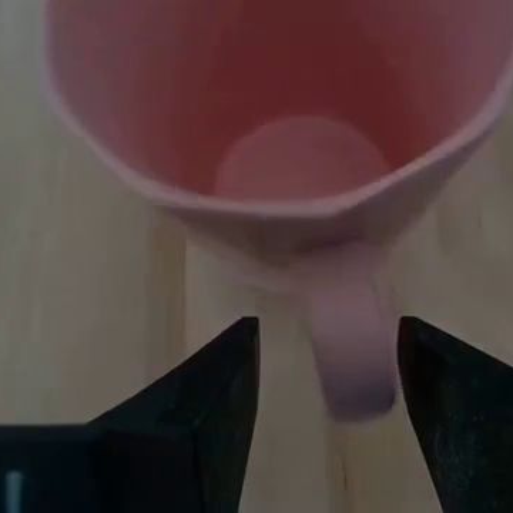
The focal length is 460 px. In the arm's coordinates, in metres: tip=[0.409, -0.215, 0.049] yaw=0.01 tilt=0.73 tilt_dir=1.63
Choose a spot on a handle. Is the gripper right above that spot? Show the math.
Handle: pixel (351, 319)
Spot straight below the gripper: (335, 341)
Gap right in the image ≈ 0.002 m
Gap up in the image ≈ -0.002 m
Image right, in the arm's axes = (cos(yaw), sin(yaw)) = (cos(0.01), sin(0.01)) = (1.000, 0.010)
Image up, in the arm's axes = (-sin(yaw), cos(yaw)) = (-0.010, 1.000)
Move = gap right · image right + gap up · image up = 0.002 · (1.000, 0.010) + (-0.002) · (-0.010, 1.000) = (0.002, -0.002) m
New position = tip + move = (0.409, -0.215) + (0.002, -0.002) = (0.411, -0.217) m
Length of the move = √(0.002² + (-0.002)²) = 0.003 m
Lined up (within 0.02 m)? 0.003 < 0.02, so yes
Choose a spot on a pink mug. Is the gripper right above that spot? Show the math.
Pink mug: pixel (287, 116)
Spot straight below the gripper: (335, 341)
Gap right in the image ≈ -0.013 m
Gap up in the image ≈ 0.090 m
Image right, in the arm's axes = (cos(yaw), sin(yaw)) = (cos(0.01), sin(0.01)) = (1.000, 0.010)
Image up, in the arm's axes = (-sin(yaw), cos(yaw)) = (-0.010, 1.000)
Move = gap right · image right + gap up · image up = -0.013 · (1.000, 0.010) + 0.090 · (-0.010, 1.000) = (-0.014, 0.090) m
New position = tip + move = (0.409, -0.215) + (-0.014, 0.090) = (0.395, -0.125) m
Length of the move = √((-0.014)² + 0.090²) = 0.091 m
Lined up (within 0.02 m)? 0.091 ≥ 0.02, so no
